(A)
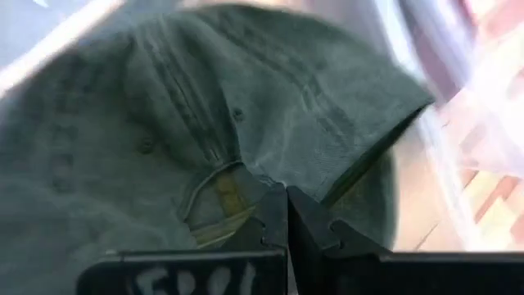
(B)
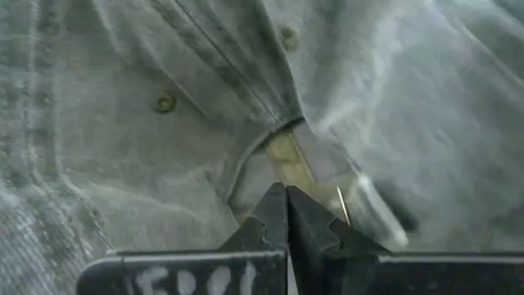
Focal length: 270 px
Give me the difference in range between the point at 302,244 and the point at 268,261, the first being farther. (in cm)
4.2
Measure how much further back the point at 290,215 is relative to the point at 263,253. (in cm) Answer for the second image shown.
5.1
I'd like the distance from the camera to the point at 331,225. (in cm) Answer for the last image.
7.1
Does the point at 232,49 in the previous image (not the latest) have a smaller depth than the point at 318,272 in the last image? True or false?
False
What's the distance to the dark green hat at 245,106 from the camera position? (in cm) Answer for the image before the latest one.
16.9
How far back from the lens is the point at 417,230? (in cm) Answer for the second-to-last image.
30.0
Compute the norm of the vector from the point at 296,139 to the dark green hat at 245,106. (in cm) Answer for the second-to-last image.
4.1
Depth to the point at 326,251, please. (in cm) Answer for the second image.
6.0
